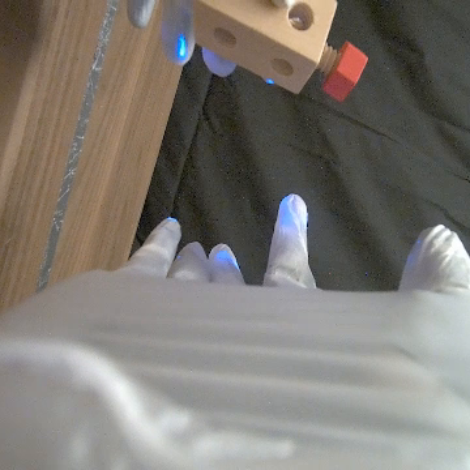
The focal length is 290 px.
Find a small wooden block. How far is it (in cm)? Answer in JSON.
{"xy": [265, 37], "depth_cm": 13.0}
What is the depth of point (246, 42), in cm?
13.6
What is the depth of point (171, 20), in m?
0.179
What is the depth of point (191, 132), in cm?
57.0
